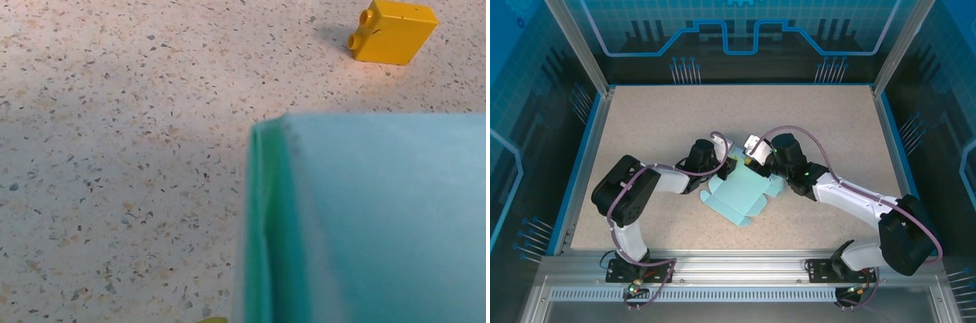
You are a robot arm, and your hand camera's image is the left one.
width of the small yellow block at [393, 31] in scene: 4.3 cm
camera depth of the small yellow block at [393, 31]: 21.5 cm
